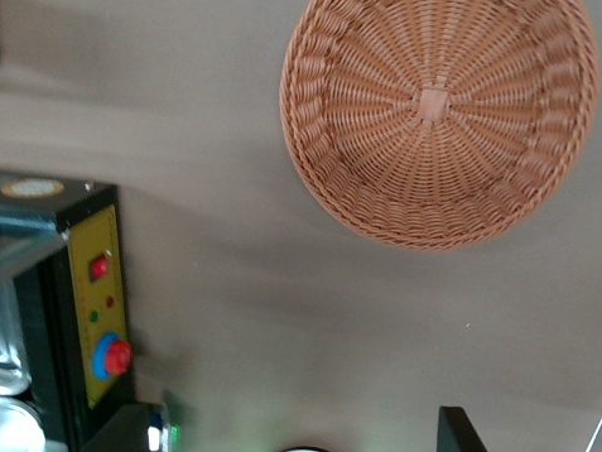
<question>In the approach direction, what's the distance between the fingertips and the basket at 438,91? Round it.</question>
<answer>37cm</answer>
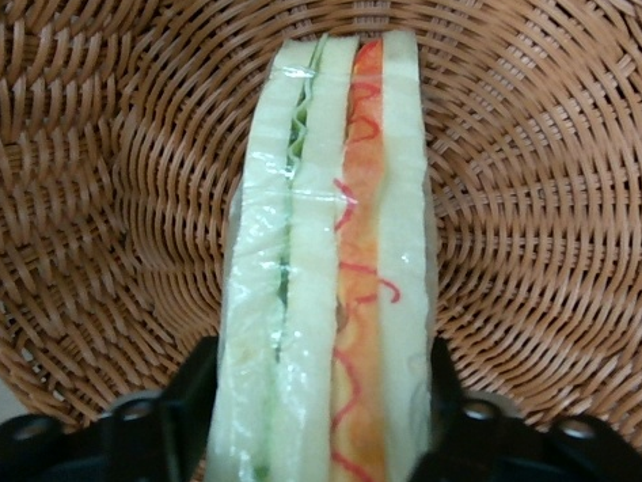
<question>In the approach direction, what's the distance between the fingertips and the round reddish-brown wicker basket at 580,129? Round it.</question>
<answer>3cm</answer>
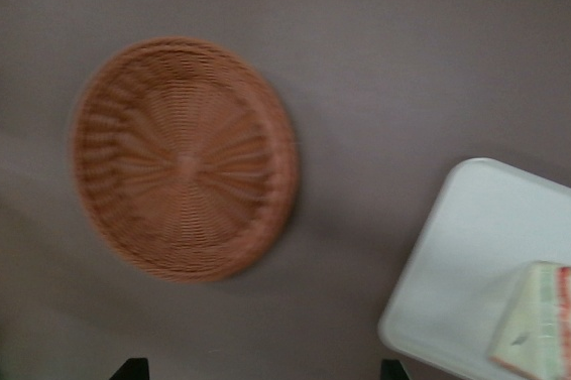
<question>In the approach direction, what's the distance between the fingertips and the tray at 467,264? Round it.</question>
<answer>32cm</answer>
